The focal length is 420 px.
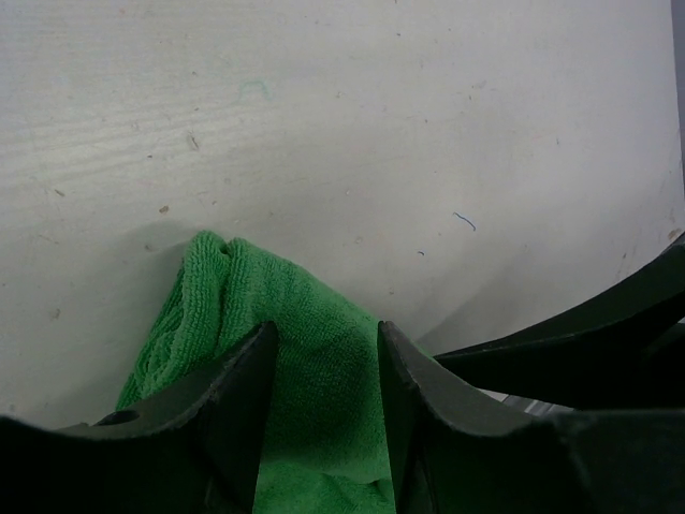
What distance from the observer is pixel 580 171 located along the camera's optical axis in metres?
0.35

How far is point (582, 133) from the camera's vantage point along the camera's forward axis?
356 millimetres

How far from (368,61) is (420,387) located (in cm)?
18.2

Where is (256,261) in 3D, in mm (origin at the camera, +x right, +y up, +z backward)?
(-30, -1, -145)

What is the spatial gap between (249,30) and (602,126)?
1.136 feet

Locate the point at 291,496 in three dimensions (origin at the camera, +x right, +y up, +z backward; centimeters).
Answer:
(-2.3, -10.6, -18.4)

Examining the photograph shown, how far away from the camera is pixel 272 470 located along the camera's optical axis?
0.18 meters

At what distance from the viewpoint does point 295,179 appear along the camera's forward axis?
0.631 feet

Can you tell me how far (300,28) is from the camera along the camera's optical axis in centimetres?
19.2

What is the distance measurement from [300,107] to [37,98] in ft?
0.33

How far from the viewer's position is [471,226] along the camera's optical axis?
269 millimetres

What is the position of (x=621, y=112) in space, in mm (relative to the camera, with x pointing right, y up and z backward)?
(274, 143, -404)

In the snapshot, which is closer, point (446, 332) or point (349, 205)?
point (349, 205)

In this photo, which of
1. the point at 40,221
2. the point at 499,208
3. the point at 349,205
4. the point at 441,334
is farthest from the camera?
the point at 499,208

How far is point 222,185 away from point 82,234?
0.05m

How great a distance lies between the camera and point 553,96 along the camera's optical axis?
0.33 metres

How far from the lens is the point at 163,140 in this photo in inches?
6.24

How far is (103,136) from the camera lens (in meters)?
0.15

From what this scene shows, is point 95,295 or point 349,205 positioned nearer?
point 95,295

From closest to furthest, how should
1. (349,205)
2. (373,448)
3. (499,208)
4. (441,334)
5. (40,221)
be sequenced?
(40,221)
(373,448)
(349,205)
(441,334)
(499,208)

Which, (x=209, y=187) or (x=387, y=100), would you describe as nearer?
(x=209, y=187)

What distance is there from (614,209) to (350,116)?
322 mm

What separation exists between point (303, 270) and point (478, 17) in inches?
8.70
